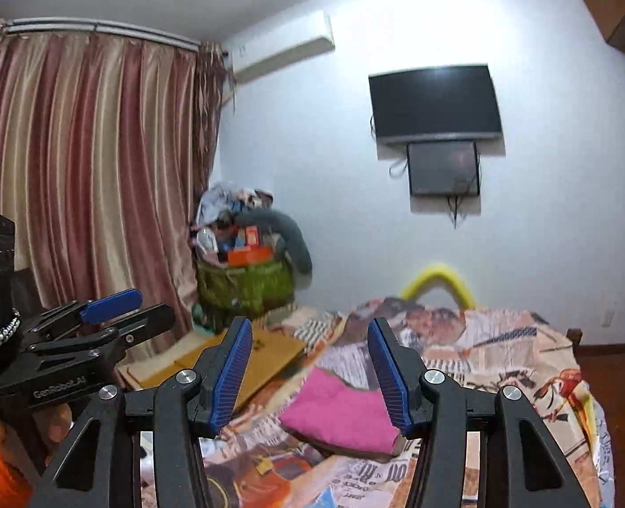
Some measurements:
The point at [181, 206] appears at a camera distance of 184 centimeters.
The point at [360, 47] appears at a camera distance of 140 centimeters.
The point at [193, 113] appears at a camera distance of 186 centimeters.
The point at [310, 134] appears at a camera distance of 174 centimeters.
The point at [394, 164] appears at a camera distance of 151 centimeters.
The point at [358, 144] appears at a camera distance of 159 centimeters.
